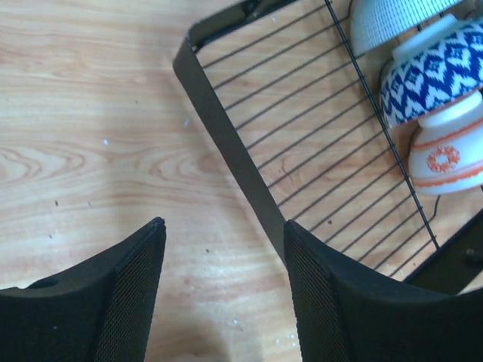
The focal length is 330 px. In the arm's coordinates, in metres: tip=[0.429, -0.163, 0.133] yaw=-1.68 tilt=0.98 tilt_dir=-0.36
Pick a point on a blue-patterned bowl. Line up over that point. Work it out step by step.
Blue-patterned bowl: pixel (465, 52)
Going straight down, the gripper lands at: (174, 214)
Error right in the picture: about 0.180 m
Error up in the picture: about 0.118 m
Picture right, in the arm's axes = (cos(yaw), sin(yaw)) = (cos(-1.68), sin(-1.68)) = (-0.109, -0.994)
Picture up, in the arm's axes = (-sin(yaw), cos(yaw)) = (0.994, -0.109)
Move = error right * picture right + error up * picture up = 0.180 * (-0.109, -0.994) + 0.118 * (0.994, -0.109) = (0.098, -0.192) m
New position = tip + move = (0.429, -0.163) + (0.098, -0.192) = (0.527, -0.355) m
Length of the move = sqrt(0.098^2 + (-0.192)^2) = 0.216 m
Lined up before the move (within 0.02 m)? 0.216 >= 0.02, so no
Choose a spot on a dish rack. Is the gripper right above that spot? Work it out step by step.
Dish rack: pixel (278, 84)
Going straight down, the gripper lands at: (174, 214)
Error right in the picture: about 0.089 m
Error up in the picture: about 0.117 m
Picture right, in the arm's axes = (cos(yaw), sin(yaw)) = (cos(-1.68), sin(-1.68)) = (-0.109, -0.994)
Picture up, in the arm's axes = (-sin(yaw), cos(yaw)) = (0.994, -0.109)
Move = error right * picture right + error up * picture up = 0.089 * (-0.109, -0.994) + 0.117 * (0.994, -0.109) = (0.107, -0.101) m
New position = tip + move = (0.429, -0.163) + (0.107, -0.101) = (0.536, -0.264) m
Length of the move = sqrt(0.107^2 + (-0.101)^2) = 0.147 m
Lined up (within 0.02 m)? 0.147 >= 0.02, so no
